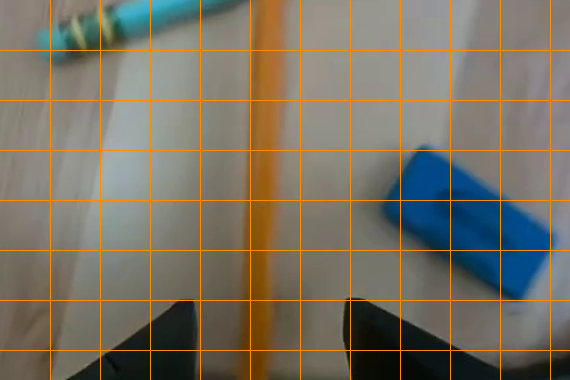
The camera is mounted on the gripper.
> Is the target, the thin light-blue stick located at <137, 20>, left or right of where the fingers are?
Left.
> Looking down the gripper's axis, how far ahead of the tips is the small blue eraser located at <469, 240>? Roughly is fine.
13 millimetres.
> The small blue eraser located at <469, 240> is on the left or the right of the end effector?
Right.
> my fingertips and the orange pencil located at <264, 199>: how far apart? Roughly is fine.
31 millimetres.
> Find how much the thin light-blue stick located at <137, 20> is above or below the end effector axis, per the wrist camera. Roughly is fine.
Up by 70 millimetres.
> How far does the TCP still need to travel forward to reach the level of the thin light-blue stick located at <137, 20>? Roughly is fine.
25 millimetres.
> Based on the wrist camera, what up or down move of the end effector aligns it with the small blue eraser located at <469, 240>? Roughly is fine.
Up by 17 millimetres.
